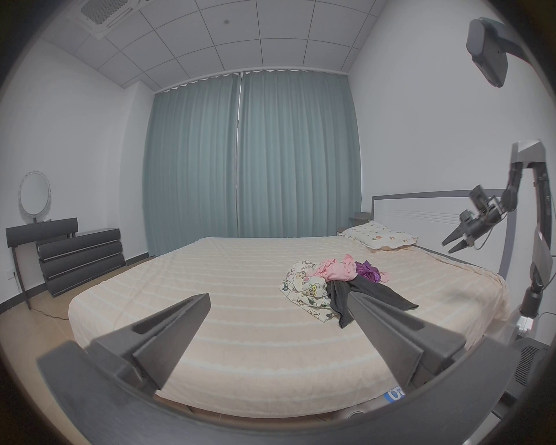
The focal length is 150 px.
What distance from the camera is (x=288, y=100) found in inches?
69.56

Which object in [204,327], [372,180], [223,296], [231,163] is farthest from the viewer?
[231,163]

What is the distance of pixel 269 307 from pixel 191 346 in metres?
0.272

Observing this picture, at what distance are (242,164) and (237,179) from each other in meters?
0.218

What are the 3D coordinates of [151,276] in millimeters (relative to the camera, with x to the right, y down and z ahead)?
(-650, 281, 608)

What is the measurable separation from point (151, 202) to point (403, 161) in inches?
128.19

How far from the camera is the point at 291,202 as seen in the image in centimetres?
192.4

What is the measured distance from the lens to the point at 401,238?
990 millimetres

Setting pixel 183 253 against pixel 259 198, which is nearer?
pixel 183 253

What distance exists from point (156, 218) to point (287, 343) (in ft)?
8.322

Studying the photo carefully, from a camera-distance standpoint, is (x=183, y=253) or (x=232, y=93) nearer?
(x=183, y=253)

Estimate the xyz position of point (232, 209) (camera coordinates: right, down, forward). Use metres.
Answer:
(-0.583, -0.167, 1.929)

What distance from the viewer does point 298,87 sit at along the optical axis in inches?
68.36

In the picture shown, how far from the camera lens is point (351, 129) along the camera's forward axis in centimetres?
179.5

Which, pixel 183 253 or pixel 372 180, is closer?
pixel 183 253

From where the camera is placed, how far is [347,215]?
6.452 feet

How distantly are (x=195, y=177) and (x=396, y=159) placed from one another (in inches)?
94.82

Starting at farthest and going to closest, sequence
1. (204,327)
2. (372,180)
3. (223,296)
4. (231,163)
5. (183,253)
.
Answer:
(231,163) → (372,180) → (183,253) → (223,296) → (204,327)

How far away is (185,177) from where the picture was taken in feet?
6.191

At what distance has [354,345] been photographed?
11.22 inches

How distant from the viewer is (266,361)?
0.864 feet

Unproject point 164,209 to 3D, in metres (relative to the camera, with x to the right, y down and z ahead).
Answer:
(-1.701, -0.196, 1.942)

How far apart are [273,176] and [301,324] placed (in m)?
1.749
